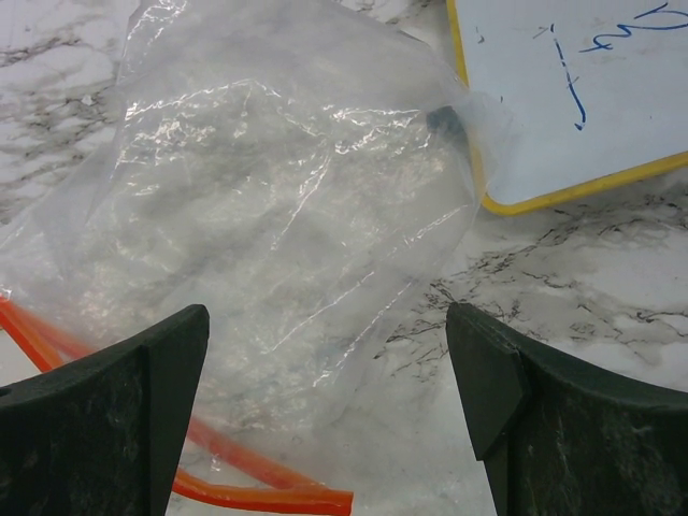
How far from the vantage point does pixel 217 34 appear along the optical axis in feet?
1.172

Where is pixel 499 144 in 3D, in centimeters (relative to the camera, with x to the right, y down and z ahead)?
(9.3, -7.0, 25.7)

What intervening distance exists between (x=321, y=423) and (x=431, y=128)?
21.3 centimetres

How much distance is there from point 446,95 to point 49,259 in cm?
31.1

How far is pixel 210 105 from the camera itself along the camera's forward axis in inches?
13.02

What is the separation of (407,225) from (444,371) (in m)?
0.096

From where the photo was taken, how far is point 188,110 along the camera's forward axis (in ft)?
1.087

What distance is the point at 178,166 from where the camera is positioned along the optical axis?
1.029 feet

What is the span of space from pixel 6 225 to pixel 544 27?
395 mm

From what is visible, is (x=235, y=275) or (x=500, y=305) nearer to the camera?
(x=500, y=305)

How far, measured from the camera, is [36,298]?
0.939ft

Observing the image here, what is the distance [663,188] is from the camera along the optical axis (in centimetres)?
27.5

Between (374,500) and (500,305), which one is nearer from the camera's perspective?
(374,500)

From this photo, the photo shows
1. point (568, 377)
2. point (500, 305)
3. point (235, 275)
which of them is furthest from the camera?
point (235, 275)

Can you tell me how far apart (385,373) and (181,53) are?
12.17 inches

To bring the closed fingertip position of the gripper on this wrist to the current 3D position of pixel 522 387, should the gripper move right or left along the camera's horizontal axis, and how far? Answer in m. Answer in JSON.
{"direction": "right", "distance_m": 0.044}

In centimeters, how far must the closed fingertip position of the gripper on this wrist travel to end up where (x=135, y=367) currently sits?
6.8

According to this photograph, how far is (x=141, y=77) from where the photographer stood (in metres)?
0.348

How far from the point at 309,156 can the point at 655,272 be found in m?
0.237

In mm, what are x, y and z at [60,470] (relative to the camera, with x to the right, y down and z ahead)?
(-48, 35, 70)

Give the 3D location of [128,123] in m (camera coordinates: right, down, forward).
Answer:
(-0.172, -0.108, 0.332)

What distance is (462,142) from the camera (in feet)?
0.981

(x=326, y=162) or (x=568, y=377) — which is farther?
(x=326, y=162)

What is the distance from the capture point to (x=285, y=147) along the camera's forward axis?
31.1 centimetres

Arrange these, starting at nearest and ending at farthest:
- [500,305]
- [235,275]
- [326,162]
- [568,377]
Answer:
[568,377]
[500,305]
[235,275]
[326,162]

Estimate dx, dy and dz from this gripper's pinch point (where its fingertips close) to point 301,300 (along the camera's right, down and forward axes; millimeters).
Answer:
(-21, 7, 120)

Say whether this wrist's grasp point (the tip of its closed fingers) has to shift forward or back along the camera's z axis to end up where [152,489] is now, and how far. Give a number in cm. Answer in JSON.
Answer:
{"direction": "back", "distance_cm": 4.5}
